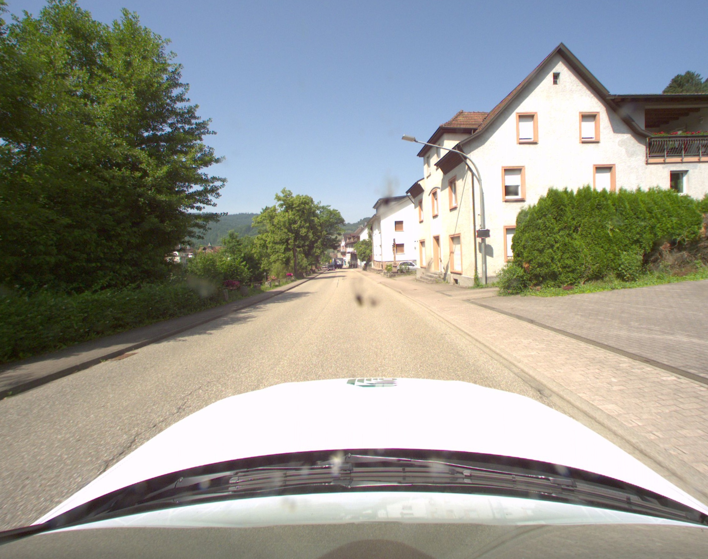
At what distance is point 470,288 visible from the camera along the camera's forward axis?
48.4 ft

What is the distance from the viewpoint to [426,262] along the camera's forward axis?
23648mm

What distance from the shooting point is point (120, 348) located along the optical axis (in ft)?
21.6

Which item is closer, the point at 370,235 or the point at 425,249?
the point at 425,249

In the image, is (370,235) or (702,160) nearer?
(702,160)

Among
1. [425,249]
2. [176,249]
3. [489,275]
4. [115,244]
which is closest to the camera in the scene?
[115,244]

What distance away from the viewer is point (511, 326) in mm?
6584

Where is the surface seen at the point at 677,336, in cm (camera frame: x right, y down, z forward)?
(525, 90, 481)

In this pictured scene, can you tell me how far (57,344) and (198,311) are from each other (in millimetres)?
4971

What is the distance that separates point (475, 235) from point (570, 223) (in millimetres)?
4913

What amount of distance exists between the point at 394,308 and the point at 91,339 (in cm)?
800

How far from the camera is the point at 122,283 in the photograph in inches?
403

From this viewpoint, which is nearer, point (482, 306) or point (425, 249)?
point (482, 306)

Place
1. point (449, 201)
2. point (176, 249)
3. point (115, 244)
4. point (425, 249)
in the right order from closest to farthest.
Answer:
point (115, 244) < point (176, 249) < point (449, 201) < point (425, 249)

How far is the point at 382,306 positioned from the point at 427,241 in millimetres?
13125

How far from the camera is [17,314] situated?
586 cm

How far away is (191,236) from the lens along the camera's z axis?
14.2 m

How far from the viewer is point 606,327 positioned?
5684mm

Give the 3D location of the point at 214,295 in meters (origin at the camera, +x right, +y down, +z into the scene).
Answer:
(-5.68, 0.63, 12.98)

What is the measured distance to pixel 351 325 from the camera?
7.81 metres

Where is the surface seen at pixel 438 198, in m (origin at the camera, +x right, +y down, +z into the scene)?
(5.65, -5.29, 19.89)

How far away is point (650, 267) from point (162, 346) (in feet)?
52.9

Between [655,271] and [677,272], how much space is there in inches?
23.9
